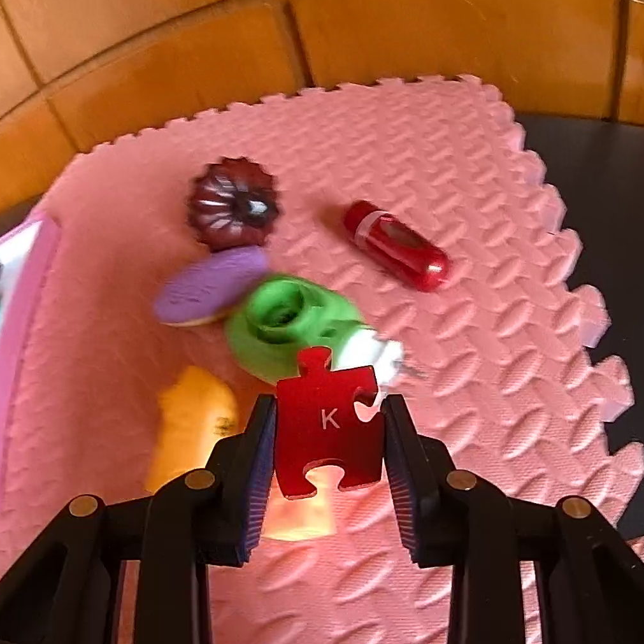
1. Zoomed in at the bottom of this image and scrolling up, which of the green toy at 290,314 or the red block at 322,429 comes into view first?
the red block
2. If this were one lens of a stereo pair, which would show the smaller disparity between left and right images: the red block at 322,429 or the green toy?
the green toy
3. Under the rule 'ignore the red block at 322,429 unless it is the nearer of it and the red capsule at 374,231 to the lens', is the red block at 322,429 ignored?
no
